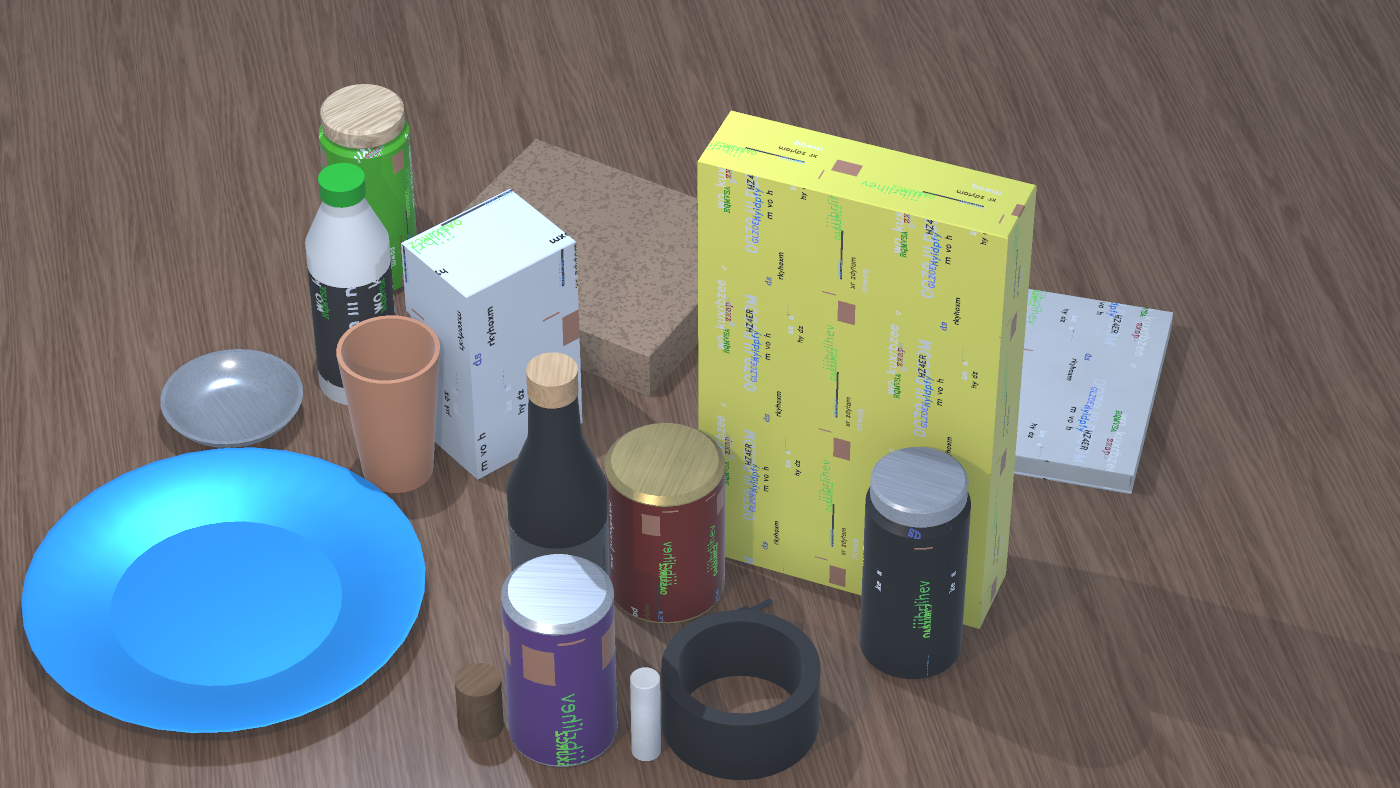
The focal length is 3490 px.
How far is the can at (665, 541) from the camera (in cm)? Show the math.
Actual size ≈ 12.6 cm
Edge pixels: (665, 423), (665, 622)
Size in pixels = 622 − 423 = 199 px
Depth = focal length × actual size ÷ size in pixels = 3490 × 12.6 ÷ 199 = 221.0 cm
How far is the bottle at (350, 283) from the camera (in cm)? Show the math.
Actual size ≈ 5.5 cm
Edge pixels: (309, 287), (392, 279)
Size in pixels = √((392 − 309)² + (287 − 279)²) = 83 px
Depth = focal length × actual size ÷ size in pixels = 3490 × 5.5 ÷ 83 = 231.3 cm
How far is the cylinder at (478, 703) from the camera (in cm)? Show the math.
Actual size ≈ 4.8 cm
Edge pixels: (476, 663), (481, 741)
Size in pixels = √((481 − 476)² + (741 − 663)²) = 78 px
Depth = focal length × actual size ÷ size in pixels = 3490 × 4.8 ÷ 78 = 214.8 cm
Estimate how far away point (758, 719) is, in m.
2.07
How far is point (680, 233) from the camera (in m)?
2.42
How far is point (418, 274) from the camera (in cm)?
222.4
